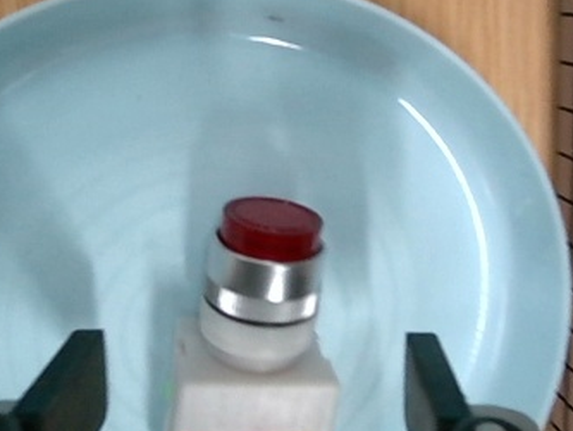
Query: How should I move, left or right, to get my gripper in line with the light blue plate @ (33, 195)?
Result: Easy: left.
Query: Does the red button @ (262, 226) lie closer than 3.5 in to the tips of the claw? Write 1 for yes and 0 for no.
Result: 1
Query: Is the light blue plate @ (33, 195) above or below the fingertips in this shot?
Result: The light blue plate @ (33, 195) appears above the fingertips in the shot.
